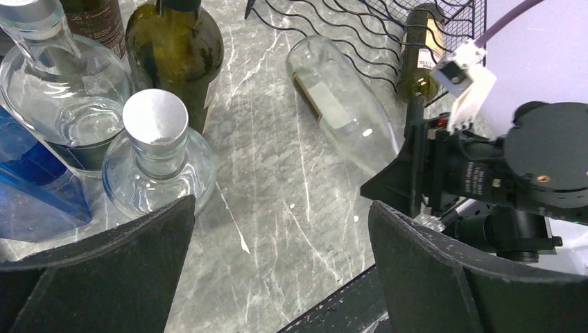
- If the screen darkens row by row starting at the top, which of the silver cap seen at column 154, row 110 or the blue bottle seen at column 44, row 206 goes dark first?
= the silver cap
- In a mirror-image copy of this picture, where would the blue bottle seen at column 44, row 206 be relative to the silver cap seen at column 154, row 110: left or right?
= right
- Scanning the image left to right, which of the silver cap seen at column 154, row 110 or the blue bottle seen at column 44, row 206 would the arm reach last?
= the silver cap
